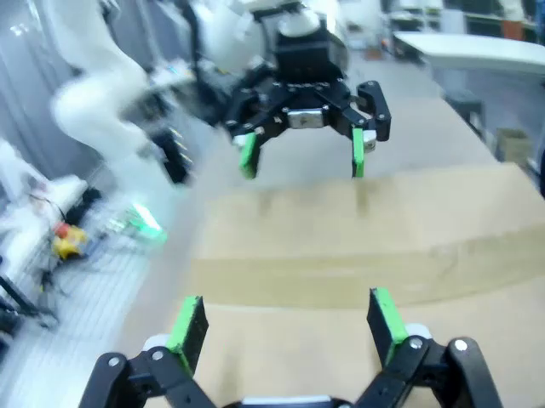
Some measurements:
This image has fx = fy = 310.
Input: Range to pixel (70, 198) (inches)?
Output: 32.0 inches
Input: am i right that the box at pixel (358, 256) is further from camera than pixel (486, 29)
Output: nope
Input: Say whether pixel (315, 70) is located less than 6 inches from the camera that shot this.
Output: nope
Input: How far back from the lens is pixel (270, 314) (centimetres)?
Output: 21.9 centimetres
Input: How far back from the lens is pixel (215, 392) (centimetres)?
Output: 17.9 centimetres
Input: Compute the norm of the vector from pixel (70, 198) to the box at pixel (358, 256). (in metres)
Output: 0.903 metres
